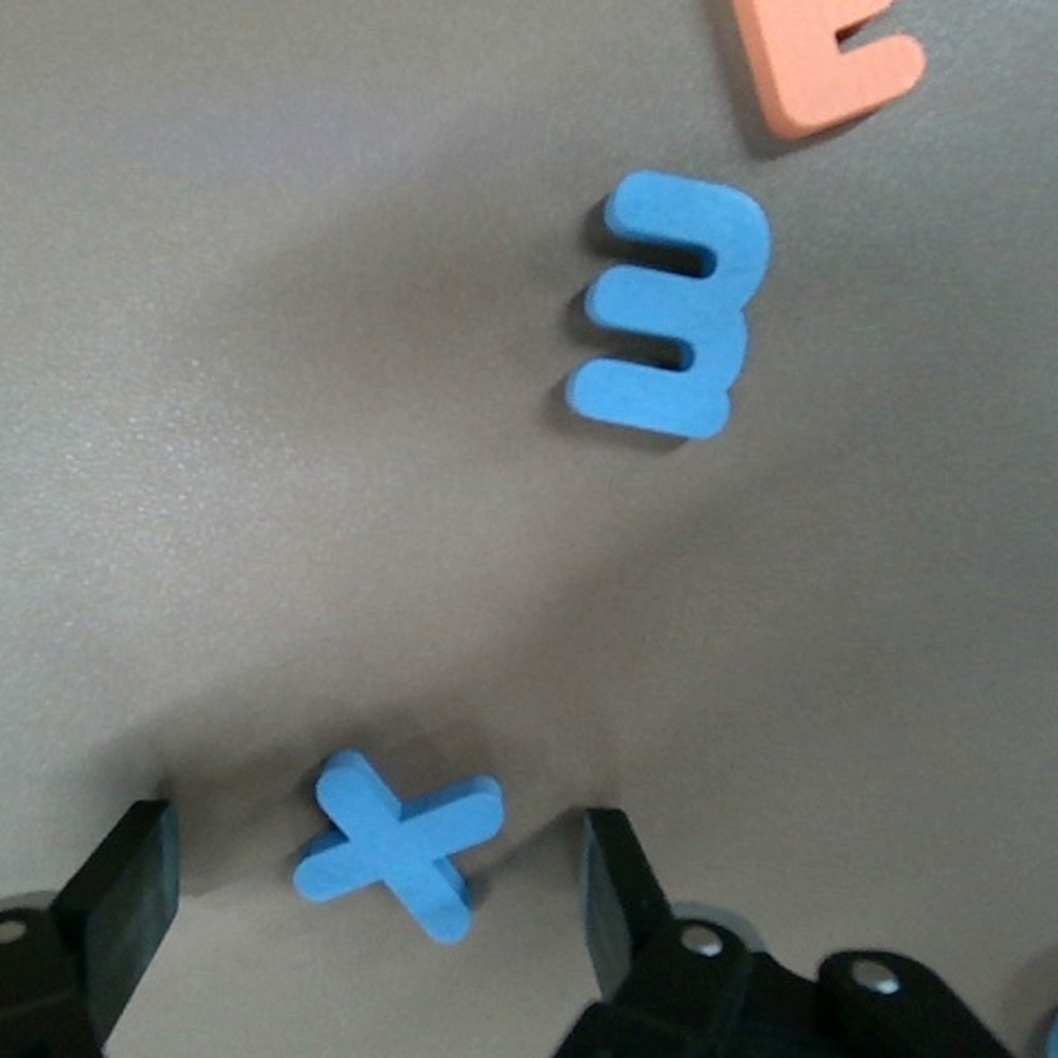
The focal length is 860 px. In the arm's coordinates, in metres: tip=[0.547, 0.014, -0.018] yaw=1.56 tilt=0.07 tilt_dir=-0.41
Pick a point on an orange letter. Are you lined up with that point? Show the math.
Orange letter: at (823, 54)
Spot straight below the gripper: (378, 861)
Gap right in the image ≈ 0.070 m
Gap up in the image ≈ 0.135 m
Image right, in the arm's axes = (cos(yaw), sin(yaw)) = (cos(1.56), sin(1.56)) = (0.011, 1.000)
Image up, in the arm's axes = (-sin(yaw), cos(yaw)) = (-1.000, 0.011)
Move = gap right × image right + gap up × image up = 0.070 × (0.011, 1.000) + 0.135 × (-1.000, 0.011) = (-0.134, 0.071) m
Target = tip + move = (0.547, 0.014) + (-0.134, 0.071) = (0.413, 0.085) m
Length of the move = √((-0.134)² + 0.071²) = 0.152 m
Lined up (within 0.02 m)? 0.152 ≥ 0.02, so no
